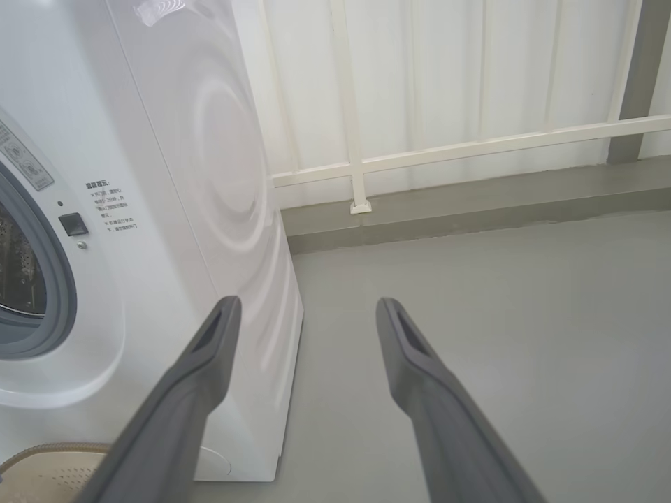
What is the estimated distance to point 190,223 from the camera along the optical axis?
13.35 inches

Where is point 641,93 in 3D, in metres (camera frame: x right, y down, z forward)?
(0.860, -0.444, 1.065)

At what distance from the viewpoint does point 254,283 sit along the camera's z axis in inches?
20.23

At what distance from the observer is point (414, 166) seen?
1.29 meters

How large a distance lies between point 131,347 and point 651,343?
85.3 centimetres

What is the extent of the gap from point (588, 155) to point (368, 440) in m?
1.22

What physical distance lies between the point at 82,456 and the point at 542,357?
794 millimetres

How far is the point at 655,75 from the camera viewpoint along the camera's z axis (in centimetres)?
104.2

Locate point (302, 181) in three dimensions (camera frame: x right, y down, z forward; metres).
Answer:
(-0.120, -0.241, 1.210)

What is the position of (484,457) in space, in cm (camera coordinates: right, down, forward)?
(2.7, 3.7, 6.1)

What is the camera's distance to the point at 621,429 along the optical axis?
20.49 inches

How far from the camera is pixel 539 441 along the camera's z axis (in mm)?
520

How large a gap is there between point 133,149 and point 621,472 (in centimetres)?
70.2

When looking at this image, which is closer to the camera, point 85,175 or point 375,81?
point 85,175

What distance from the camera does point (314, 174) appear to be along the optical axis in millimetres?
1193

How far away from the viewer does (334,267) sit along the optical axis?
1.06 metres

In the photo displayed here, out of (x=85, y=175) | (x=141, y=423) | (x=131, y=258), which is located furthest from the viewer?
(x=131, y=258)

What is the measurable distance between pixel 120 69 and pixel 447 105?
40.05 inches

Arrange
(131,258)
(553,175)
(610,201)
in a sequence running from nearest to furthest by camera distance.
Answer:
(131,258) → (610,201) → (553,175)

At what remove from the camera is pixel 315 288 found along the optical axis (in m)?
0.98

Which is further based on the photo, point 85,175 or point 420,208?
point 420,208

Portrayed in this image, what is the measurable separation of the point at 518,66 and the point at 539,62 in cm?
5.6
